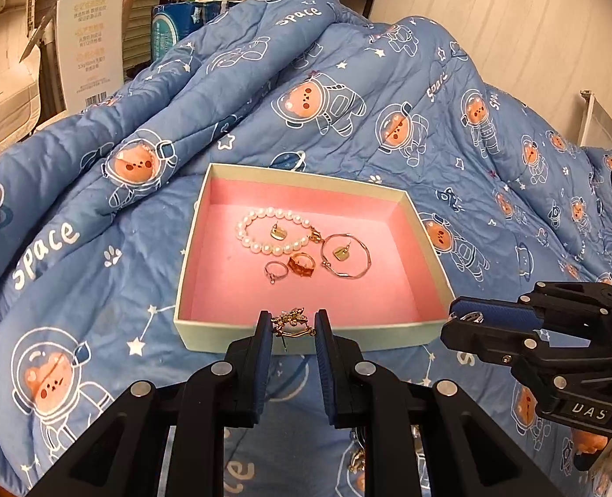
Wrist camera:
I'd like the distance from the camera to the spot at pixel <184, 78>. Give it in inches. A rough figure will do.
About 10 inches.
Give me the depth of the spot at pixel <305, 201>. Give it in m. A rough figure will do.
Maybe 0.26 meters.
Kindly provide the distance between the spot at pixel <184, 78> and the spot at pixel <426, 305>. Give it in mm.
Roughly 372 millimeters in a straight line.
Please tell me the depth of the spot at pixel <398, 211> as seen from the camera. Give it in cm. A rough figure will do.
It's roughly 28 centimeters from the lens.
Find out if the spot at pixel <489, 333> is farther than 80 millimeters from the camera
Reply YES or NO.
YES
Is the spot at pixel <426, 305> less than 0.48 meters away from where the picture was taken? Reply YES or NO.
YES
